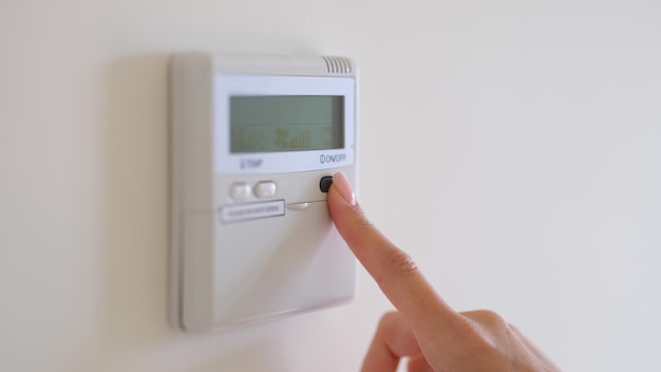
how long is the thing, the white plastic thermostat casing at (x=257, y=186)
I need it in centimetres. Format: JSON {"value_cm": 11.7}
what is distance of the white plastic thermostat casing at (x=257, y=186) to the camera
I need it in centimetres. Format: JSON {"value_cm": 53.4}
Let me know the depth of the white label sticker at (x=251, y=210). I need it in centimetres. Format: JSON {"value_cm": 53.5}
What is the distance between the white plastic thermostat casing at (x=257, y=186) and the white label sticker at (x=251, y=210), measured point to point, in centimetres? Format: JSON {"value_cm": 1.1}
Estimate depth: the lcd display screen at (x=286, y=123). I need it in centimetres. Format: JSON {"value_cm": 54.5}
